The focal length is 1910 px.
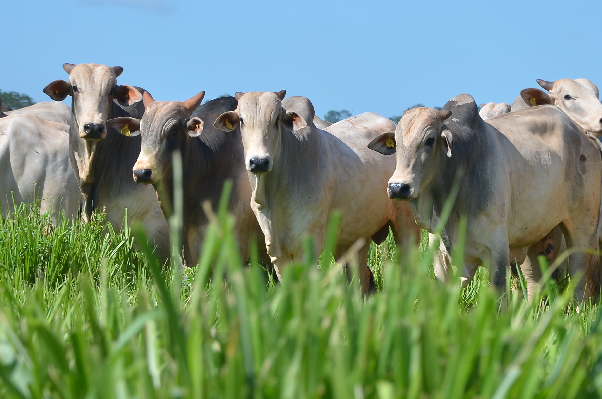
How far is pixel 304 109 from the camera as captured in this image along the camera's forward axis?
1580 cm

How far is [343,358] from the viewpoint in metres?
2.70

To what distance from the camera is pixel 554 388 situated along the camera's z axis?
2.63 meters

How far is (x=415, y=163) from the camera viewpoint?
12820 millimetres

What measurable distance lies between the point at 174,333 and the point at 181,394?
0.41 feet

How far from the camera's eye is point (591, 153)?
16159 millimetres

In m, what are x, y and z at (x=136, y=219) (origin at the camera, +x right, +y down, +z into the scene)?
(-1.22, 0.15, 14.17)

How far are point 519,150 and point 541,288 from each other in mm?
11174

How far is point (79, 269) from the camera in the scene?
41.3 ft

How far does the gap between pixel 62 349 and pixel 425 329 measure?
20.6 inches

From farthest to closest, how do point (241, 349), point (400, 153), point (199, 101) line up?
point (199, 101) > point (400, 153) > point (241, 349)

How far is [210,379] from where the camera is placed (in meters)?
2.67

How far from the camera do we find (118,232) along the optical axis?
51.1ft

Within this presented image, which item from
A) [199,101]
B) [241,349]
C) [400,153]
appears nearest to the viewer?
[241,349]

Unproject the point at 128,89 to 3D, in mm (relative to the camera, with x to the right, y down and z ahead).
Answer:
(-1459, -927, 16199)

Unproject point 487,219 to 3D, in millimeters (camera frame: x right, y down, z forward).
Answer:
(1331, 143, 13579)

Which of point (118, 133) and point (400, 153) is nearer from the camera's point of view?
point (400, 153)

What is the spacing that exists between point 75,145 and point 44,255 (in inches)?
148

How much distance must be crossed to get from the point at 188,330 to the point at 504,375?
2.63 feet

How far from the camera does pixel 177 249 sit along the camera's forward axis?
2815 mm

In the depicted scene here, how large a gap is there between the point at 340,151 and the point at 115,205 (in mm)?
2130

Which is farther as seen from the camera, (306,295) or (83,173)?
(83,173)

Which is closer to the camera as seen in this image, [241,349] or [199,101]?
[241,349]
